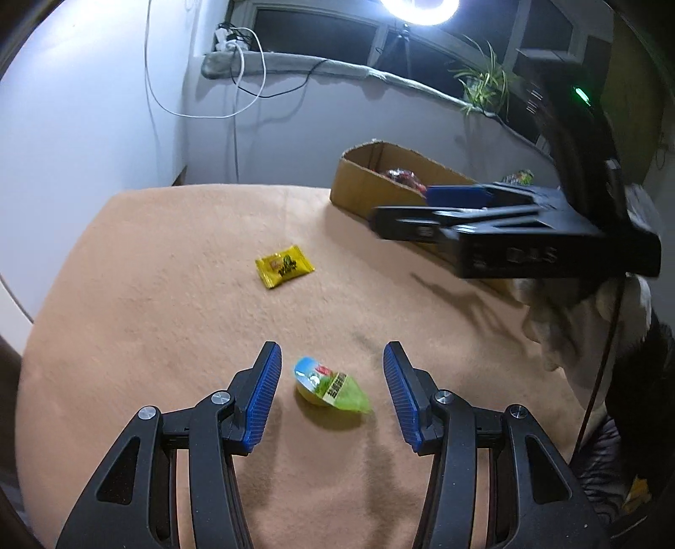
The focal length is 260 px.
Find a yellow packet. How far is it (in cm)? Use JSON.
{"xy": [289, 264], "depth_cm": 21.4}
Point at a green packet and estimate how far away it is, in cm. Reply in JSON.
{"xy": [322, 386], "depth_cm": 13.4}
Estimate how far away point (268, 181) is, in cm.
71.0
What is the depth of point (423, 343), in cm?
19.7
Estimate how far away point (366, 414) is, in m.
0.15
